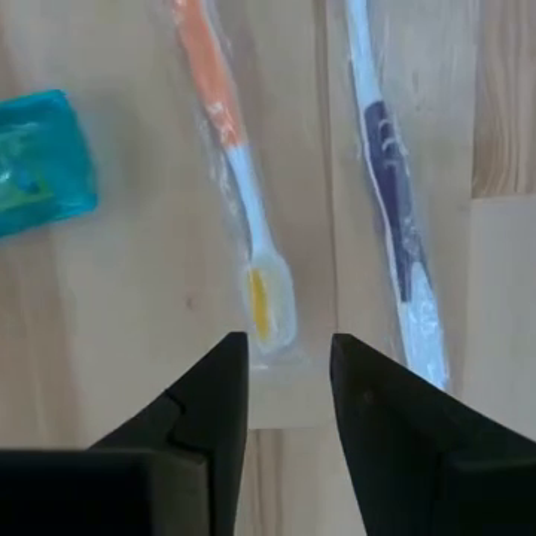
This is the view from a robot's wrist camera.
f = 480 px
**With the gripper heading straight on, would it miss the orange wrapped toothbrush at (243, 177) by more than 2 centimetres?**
yes

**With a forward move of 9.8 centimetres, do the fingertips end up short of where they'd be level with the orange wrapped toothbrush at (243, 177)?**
no

